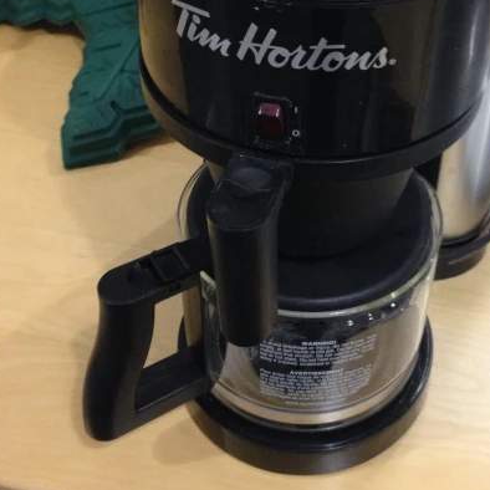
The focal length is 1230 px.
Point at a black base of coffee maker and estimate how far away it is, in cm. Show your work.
Position in the image: (315, 440)
Endpoints: (210, 438), (417, 413)
Size in the image = √((417 − 210)² + (438 − 413)²) = 209 px
Physical size ≈ 12.3 cm
Depth = focal length × physical size ÷ size in the image = 1230 × 12.3 ÷ 209 = 72.4 cm
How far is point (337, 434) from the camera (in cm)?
72.6
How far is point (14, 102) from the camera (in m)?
0.949
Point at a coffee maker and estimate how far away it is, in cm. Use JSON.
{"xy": [314, 101], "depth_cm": 54.9}
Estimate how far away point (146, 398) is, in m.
0.682
